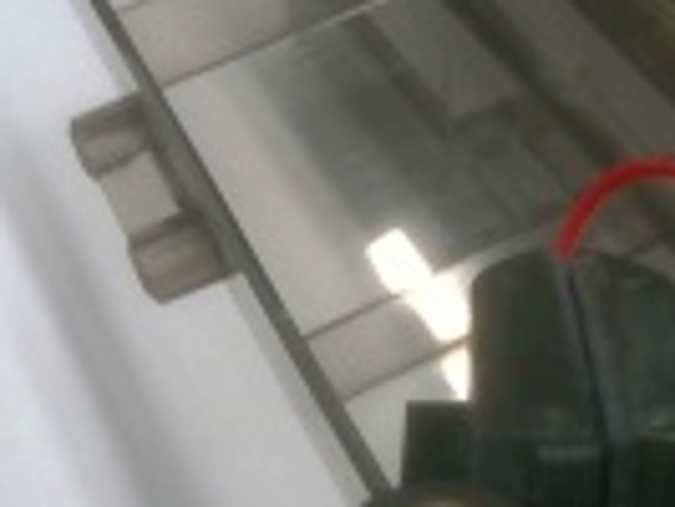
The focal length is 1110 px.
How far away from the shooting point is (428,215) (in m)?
0.261

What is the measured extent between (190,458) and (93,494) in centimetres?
2.0

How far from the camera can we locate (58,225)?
0.269 metres

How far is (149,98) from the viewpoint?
6.09 inches

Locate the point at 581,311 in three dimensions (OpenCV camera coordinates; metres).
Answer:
(0.022, 0.005, 0.097)

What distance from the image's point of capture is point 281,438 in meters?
0.229

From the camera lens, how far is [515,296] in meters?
0.100

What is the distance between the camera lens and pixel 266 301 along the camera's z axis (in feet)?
0.425

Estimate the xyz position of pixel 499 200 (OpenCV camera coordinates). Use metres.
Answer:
(0.039, -0.013, 0.261)

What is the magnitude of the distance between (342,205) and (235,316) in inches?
1.52

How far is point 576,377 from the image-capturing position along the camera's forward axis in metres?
0.085

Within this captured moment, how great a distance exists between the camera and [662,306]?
94mm

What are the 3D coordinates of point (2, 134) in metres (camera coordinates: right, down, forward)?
(-0.083, -0.030, 0.289)

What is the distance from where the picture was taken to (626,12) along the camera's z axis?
161mm

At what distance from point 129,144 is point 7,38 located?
0.167 m
